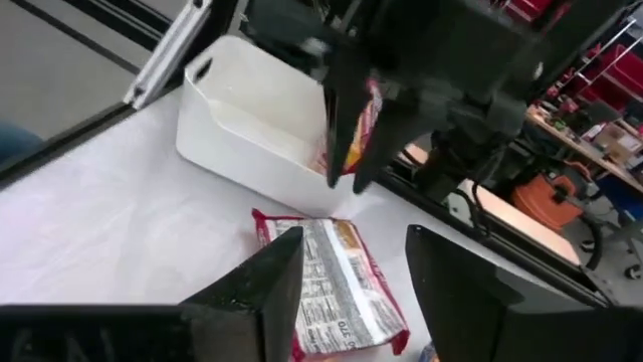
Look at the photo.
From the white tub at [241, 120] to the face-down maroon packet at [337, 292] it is 243 millimetres.
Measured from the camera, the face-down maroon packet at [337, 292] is 248 millimetres away.
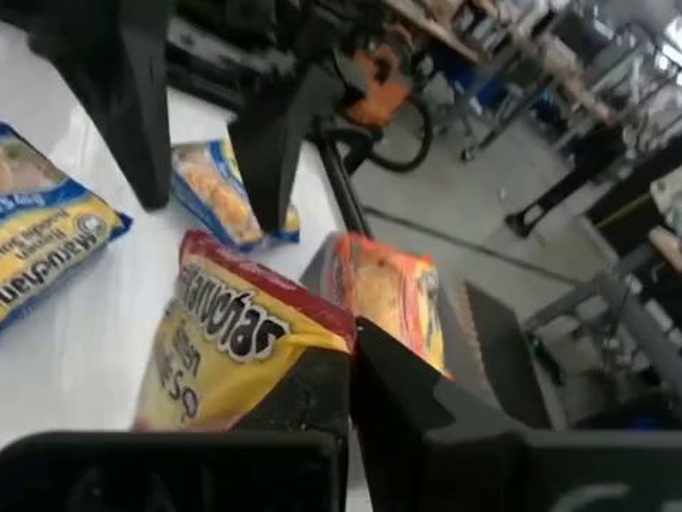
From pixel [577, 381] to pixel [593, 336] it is 283 millimetres.
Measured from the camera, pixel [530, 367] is 2531 millimetres away.
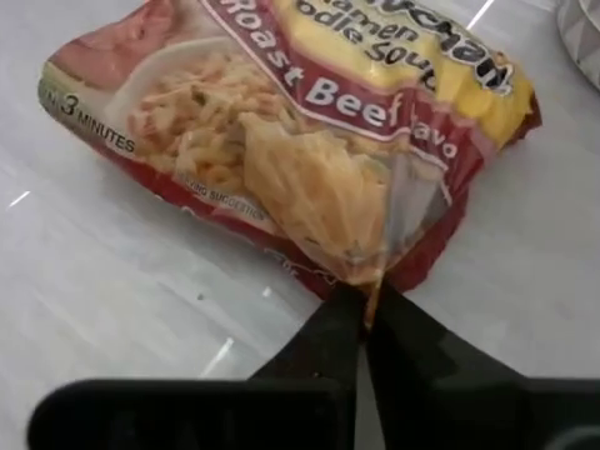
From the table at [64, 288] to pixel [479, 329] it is 117 millimetres.
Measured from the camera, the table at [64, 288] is 113 millimetres away.
